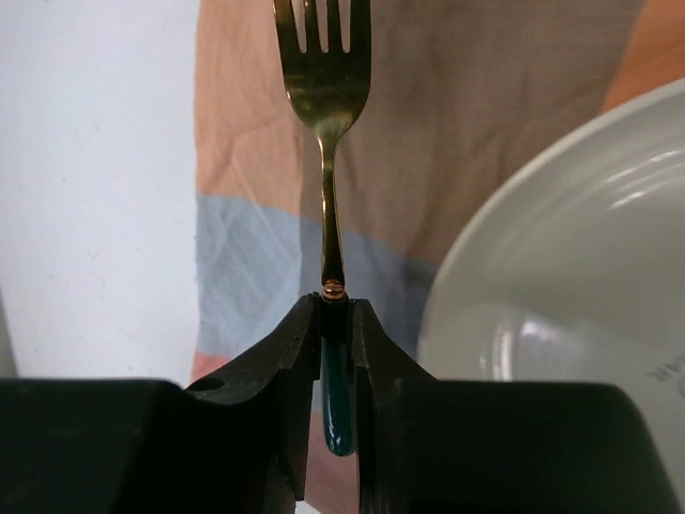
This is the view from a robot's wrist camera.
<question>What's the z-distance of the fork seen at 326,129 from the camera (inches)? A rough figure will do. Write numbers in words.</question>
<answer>five inches</answer>
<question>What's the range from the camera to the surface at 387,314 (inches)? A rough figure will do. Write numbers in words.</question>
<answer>seven inches</answer>
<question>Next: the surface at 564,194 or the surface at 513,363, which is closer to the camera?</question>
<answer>the surface at 564,194</answer>
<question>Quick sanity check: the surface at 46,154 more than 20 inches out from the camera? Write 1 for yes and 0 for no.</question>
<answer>0</answer>
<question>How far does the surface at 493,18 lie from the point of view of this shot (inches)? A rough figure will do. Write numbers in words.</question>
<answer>five inches</answer>
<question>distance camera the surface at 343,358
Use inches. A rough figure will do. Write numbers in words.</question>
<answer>six inches</answer>
